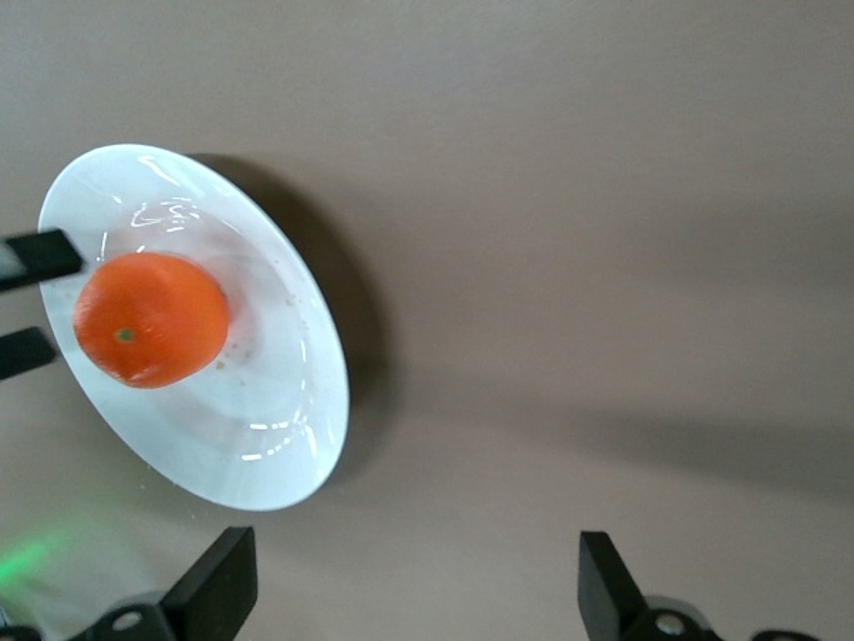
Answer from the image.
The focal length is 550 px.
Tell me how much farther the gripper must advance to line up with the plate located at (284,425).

About 0.164 m

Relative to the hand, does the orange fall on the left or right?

Left

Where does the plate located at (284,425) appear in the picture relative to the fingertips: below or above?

Above

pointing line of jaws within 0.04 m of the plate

No

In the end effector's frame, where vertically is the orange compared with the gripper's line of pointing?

0.058 m up

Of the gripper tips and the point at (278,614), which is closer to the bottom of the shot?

The point at (278,614)

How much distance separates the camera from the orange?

About 0.278 m

